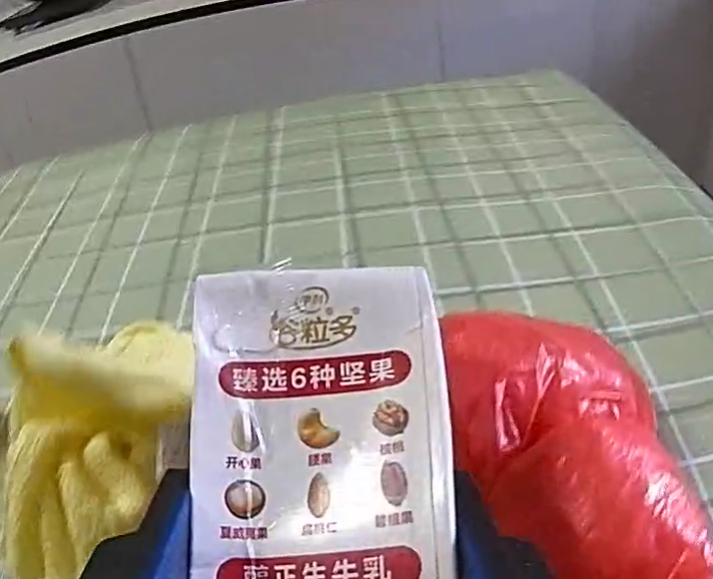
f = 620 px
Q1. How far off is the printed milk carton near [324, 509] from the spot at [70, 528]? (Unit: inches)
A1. 3.2

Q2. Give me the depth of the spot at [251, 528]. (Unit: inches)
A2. 3.7

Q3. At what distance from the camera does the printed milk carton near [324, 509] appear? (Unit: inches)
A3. 3.8

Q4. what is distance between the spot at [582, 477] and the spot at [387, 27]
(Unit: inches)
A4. 56.9

